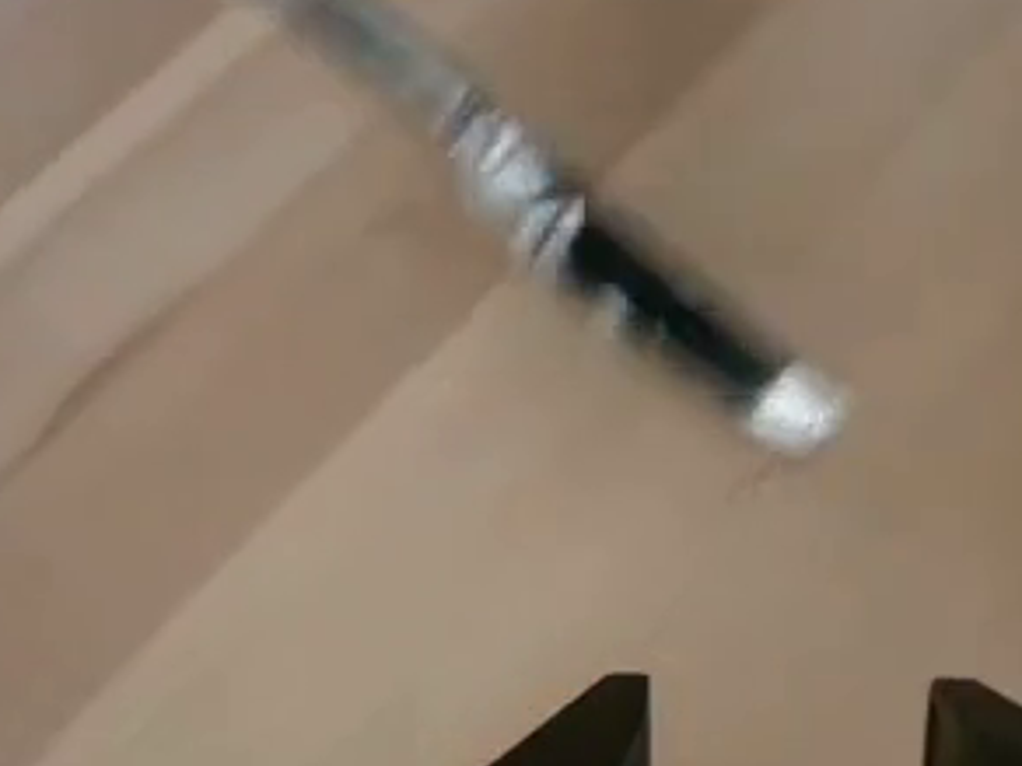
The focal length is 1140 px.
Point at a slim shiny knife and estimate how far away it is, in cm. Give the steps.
Pixel: (582, 246)
Opposite edges: (467, 195), (526, 126)
Size in pixels = √((526 - 467)² + (195 - 126)²) = 91 px
Actual size ≈ 2.3 cm
Distance = focal length · actual size / size in pixels = 1140 · 2.3 / 91 = 28.8 cm
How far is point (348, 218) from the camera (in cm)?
26.3
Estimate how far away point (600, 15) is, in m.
0.280
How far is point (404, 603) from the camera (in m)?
0.248
